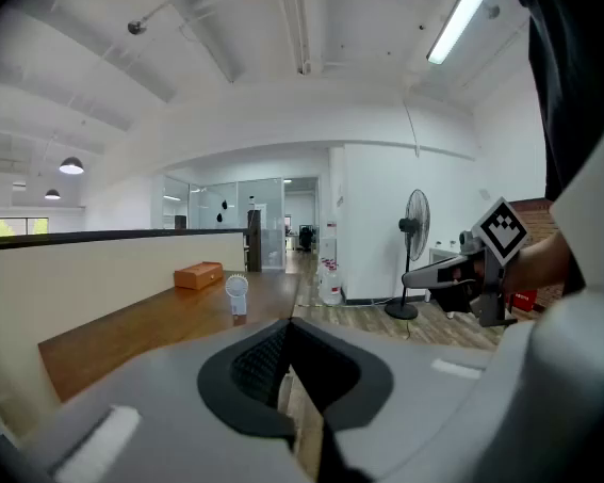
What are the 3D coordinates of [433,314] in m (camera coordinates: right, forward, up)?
(1.650, 1.624, -0.899)

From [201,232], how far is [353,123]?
7.506 feet

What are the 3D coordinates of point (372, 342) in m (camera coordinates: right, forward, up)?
(0.037, 0.072, -0.052)

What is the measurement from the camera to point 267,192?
12.899 feet

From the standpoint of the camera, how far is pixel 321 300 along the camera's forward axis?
2.239 metres

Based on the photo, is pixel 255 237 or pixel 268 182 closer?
pixel 255 237

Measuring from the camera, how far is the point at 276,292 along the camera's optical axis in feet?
2.218

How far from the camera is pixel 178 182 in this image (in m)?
3.352

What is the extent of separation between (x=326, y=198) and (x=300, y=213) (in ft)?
3.448

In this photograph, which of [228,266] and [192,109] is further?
[192,109]

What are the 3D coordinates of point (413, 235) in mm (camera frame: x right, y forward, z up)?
(1279, 1654, 73)

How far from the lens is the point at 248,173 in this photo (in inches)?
149.66

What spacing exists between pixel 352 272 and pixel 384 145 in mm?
1784

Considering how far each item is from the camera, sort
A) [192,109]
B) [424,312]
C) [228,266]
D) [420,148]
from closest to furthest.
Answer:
[228,266], [424,312], [420,148], [192,109]

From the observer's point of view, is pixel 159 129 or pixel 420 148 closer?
pixel 420 148

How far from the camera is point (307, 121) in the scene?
1.932 metres

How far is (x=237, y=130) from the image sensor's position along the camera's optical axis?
2.016 metres

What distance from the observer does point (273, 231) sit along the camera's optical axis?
3967 mm

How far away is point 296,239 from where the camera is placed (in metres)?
4.555

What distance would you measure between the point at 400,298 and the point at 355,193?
1.516 meters

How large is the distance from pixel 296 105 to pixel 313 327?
273.1cm

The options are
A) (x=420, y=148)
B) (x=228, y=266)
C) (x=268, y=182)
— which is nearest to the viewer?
(x=228, y=266)

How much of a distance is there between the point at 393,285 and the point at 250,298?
199.3 cm
